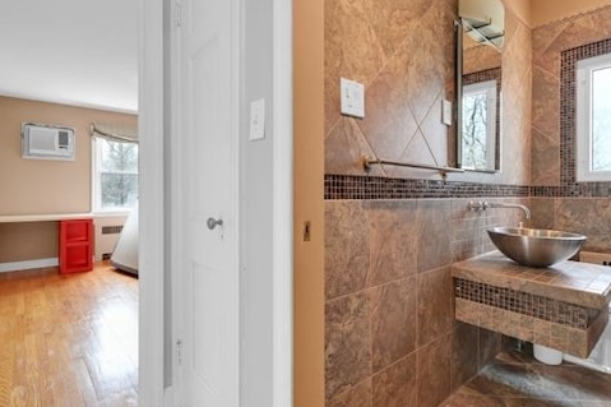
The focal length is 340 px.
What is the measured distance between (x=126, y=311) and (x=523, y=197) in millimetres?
3339

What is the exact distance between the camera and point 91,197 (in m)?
4.98

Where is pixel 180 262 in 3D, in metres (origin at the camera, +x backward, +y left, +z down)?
(-1.66, 0.62, 0.28)

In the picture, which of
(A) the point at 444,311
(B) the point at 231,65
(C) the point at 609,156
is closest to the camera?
(B) the point at 231,65

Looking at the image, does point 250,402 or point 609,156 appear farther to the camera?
point 609,156

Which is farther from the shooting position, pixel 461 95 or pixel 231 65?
pixel 461 95

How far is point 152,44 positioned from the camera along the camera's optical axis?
5.28 ft

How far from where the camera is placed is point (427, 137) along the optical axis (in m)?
1.62

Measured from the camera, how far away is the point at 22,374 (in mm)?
1966

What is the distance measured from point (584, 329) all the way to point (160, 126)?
2001 mm

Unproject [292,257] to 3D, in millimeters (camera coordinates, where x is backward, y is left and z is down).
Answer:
(-1024, 41, 156)

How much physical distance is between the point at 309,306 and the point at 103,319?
251 centimetres

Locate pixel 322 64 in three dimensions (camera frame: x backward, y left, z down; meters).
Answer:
(-1.08, -0.05, -0.45)

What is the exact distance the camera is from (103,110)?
198 inches

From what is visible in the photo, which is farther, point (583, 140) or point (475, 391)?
point (583, 140)

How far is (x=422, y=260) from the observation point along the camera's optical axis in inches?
61.8

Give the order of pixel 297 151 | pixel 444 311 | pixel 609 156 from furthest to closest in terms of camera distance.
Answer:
pixel 609 156
pixel 444 311
pixel 297 151

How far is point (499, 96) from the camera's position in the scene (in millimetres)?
2123

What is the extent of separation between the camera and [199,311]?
1.53 meters

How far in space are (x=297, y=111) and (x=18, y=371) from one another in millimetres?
2324

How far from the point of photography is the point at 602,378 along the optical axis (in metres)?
2.05

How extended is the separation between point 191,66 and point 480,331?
2118 millimetres

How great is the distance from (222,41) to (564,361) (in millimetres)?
2650
